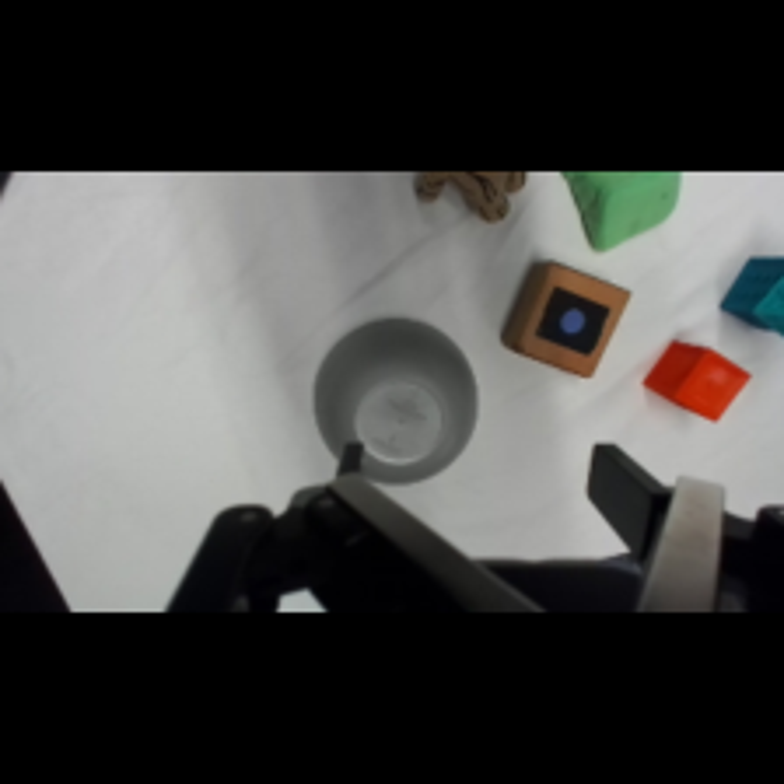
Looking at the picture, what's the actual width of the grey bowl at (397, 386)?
The width of the grey bowl at (397, 386) is 163 millimeters.
